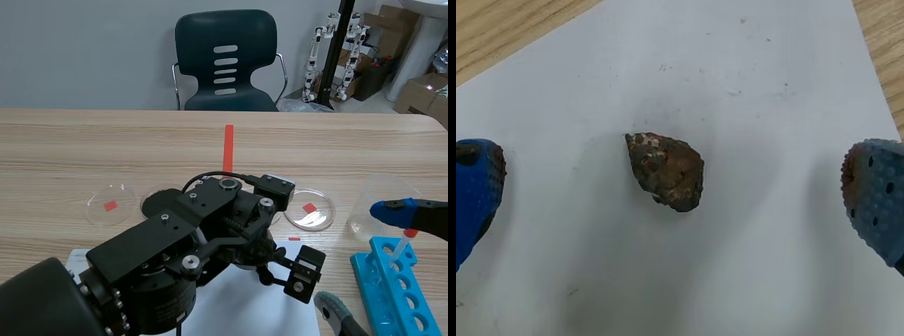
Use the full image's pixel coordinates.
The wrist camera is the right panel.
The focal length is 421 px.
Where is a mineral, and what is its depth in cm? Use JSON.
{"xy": [664, 170], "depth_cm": 10.8}
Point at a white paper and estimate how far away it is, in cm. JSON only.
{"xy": [742, 46], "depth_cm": 12.5}
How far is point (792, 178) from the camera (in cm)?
13.8
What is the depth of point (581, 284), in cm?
14.1
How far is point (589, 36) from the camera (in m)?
0.121
